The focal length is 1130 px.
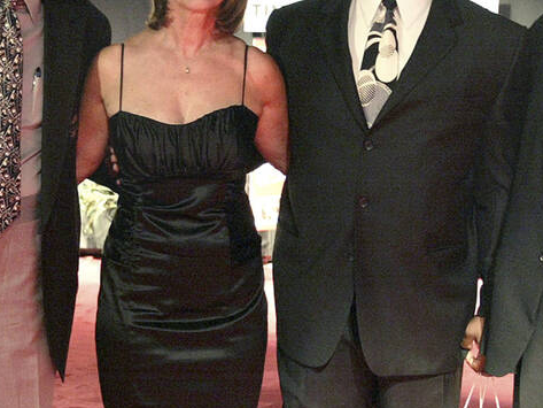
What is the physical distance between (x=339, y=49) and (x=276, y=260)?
491 millimetres

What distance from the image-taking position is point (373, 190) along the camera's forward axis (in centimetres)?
247

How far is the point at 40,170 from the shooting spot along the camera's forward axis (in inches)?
95.7

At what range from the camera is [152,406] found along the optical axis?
252 cm

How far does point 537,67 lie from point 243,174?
0.68 metres

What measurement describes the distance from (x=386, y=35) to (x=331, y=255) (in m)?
0.50

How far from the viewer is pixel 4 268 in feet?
7.97

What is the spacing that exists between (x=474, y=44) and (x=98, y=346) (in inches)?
43.0

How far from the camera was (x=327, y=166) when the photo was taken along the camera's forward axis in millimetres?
2504

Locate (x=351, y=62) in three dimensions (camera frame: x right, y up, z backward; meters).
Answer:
(0.18, 0.31, -2.53)

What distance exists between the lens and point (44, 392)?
8.35ft

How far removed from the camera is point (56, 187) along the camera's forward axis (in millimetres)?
2424

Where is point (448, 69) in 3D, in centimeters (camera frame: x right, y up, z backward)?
(38, 29, -248)

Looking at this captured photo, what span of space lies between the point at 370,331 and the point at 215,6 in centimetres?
79

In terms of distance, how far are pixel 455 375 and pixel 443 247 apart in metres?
0.31

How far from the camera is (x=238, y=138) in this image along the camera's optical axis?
245 centimetres

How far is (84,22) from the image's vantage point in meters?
2.50

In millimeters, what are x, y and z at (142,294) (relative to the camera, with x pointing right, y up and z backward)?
(-287, -202, -2491)
